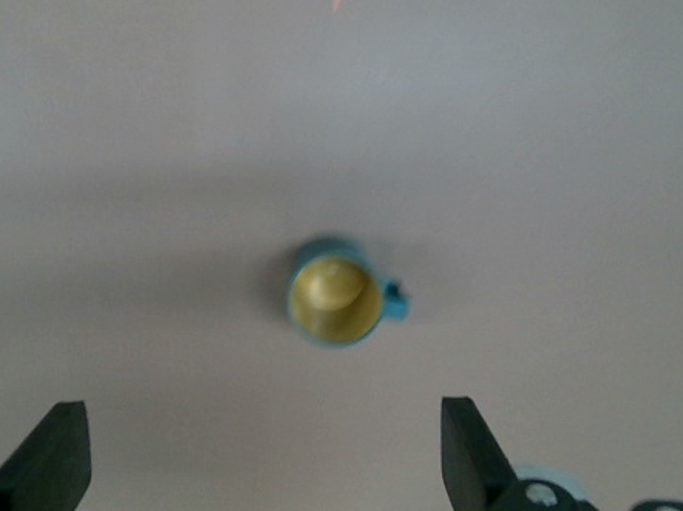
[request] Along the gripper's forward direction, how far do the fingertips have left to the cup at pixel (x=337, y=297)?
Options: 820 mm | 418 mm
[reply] 418 mm
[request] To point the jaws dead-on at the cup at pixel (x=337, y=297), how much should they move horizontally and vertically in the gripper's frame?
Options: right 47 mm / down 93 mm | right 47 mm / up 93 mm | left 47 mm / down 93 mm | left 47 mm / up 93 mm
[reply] right 47 mm / down 93 mm
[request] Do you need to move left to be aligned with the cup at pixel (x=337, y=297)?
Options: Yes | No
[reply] No
